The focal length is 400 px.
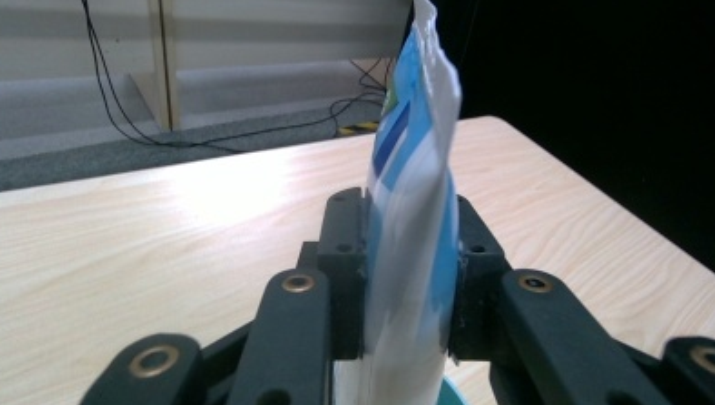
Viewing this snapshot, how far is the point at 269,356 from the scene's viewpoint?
5.6 cm

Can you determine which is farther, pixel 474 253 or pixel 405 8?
pixel 405 8

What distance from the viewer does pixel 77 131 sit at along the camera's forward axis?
1.304 metres

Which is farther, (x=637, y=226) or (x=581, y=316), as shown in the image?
(x=637, y=226)

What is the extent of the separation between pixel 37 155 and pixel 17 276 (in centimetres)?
120.4

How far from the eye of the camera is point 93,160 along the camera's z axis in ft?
4.079

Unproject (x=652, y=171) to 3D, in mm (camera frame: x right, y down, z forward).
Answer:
(722, -76, 956)

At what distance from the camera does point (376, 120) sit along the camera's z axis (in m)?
1.942

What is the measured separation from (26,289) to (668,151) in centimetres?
117.3

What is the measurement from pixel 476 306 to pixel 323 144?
0.423m

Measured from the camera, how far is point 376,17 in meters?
1.682

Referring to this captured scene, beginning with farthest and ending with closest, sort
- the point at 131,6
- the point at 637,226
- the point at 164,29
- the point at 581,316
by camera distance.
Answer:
the point at 164,29 → the point at 131,6 → the point at 637,226 → the point at 581,316

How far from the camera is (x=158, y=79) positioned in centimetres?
131.0

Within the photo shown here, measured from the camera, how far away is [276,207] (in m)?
0.388

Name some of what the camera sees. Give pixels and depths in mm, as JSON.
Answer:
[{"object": "tube", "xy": [414, 242], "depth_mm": 71}]

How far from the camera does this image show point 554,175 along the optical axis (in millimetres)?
568

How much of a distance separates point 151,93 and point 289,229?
1.324 m

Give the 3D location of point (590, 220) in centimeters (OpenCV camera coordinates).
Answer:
(30.0, 2.3, 50.4)
